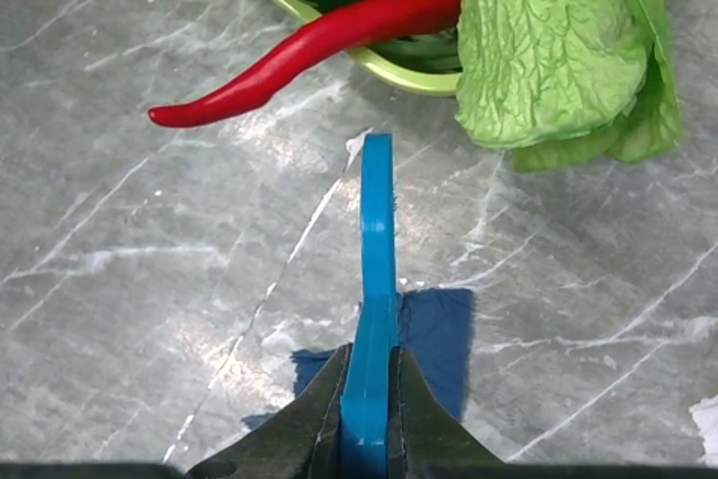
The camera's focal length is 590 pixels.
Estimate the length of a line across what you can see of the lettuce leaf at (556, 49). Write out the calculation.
True size ≈ 8.4 cm
Opposite edges: (459, 49), (669, 49)
Apparent size = 669 − 459 = 210 px
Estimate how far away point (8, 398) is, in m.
0.401
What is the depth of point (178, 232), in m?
0.388
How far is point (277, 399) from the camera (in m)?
0.375
